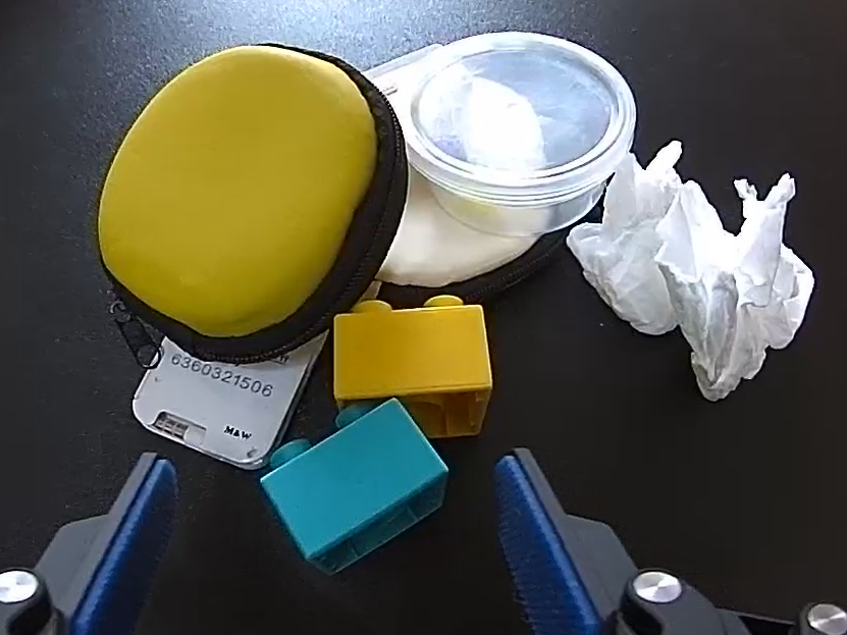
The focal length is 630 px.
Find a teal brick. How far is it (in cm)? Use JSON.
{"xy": [358, 485], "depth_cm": 11.2}
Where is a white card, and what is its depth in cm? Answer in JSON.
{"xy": [218, 409], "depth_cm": 14.8}
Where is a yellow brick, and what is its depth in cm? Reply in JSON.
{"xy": [414, 363], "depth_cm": 12.3}
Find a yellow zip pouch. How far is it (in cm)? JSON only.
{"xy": [239, 200], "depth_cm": 13.1}
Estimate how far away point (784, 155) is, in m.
0.173
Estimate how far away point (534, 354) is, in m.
0.153
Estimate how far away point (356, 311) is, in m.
0.133
